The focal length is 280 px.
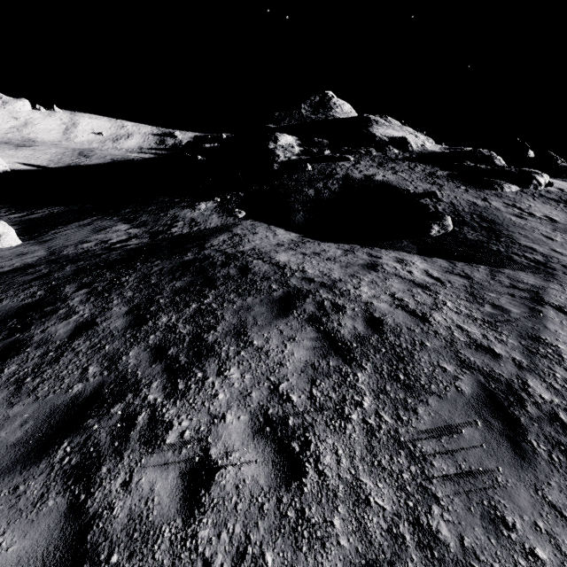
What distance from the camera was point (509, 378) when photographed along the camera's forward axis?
4586 millimetres

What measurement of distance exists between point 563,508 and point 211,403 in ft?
13.8

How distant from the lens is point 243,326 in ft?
18.3

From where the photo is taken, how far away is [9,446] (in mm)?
3340

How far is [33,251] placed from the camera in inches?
448

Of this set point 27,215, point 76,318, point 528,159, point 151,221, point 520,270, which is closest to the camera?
point 76,318

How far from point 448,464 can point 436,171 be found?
26829mm

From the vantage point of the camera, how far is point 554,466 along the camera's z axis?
343 cm

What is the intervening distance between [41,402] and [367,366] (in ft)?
16.0

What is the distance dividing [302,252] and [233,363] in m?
6.72

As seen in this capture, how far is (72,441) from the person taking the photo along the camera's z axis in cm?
339

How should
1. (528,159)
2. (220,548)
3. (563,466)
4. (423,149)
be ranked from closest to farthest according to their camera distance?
(220,548)
(563,466)
(423,149)
(528,159)

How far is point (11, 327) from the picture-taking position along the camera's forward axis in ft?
18.7

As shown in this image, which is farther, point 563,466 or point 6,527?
point 563,466

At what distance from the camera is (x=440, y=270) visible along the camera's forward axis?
9.51 m

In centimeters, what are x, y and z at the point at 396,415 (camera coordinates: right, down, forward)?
(160, 186, 401)

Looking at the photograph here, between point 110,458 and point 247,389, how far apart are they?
1.79 meters

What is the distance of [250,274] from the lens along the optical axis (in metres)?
8.08

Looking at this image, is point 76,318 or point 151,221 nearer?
point 76,318

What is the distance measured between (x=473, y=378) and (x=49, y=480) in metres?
5.81

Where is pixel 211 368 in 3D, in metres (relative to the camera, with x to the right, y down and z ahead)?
(-1.15, 1.35, 4.52)

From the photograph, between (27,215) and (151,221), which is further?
(27,215)

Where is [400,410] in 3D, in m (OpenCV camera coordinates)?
(1.67, 1.83, 4.07)
